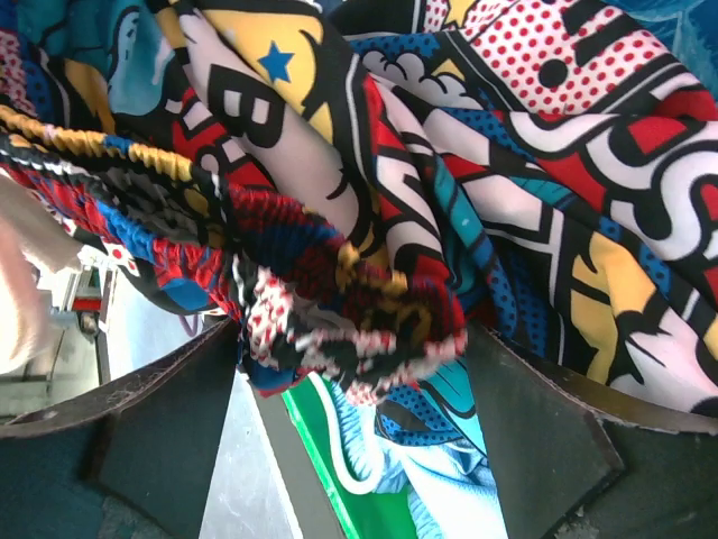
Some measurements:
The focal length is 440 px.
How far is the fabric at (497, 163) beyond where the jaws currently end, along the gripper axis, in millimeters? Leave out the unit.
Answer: 36
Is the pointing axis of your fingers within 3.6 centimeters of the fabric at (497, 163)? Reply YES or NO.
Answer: NO
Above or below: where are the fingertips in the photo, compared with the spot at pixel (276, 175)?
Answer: below
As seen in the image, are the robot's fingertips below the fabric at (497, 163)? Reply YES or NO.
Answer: YES
